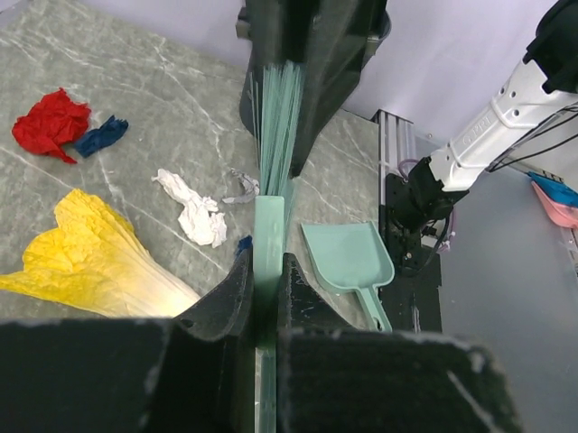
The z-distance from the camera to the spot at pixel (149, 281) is 0.386 m.
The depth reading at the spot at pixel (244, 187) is 0.584 m.
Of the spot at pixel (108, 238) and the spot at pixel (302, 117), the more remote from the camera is the spot at pixel (108, 238).
